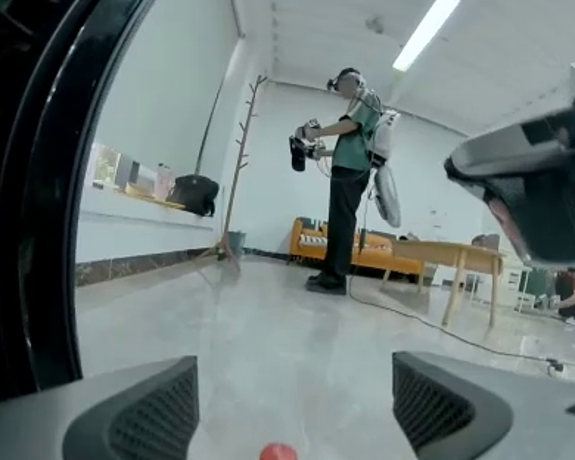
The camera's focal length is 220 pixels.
How far away does the spot at pixel (x=199, y=276) sit from the point where this was shot, in feet? No need to be exact.
~4 feet
